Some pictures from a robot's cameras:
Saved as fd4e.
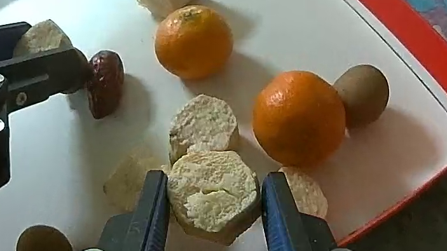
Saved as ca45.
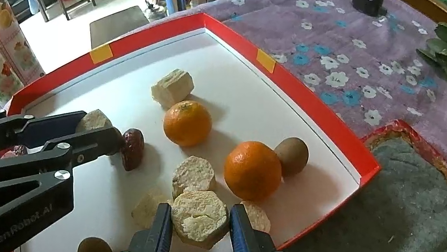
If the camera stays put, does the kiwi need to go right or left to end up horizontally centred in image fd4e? right
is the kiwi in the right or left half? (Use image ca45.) left
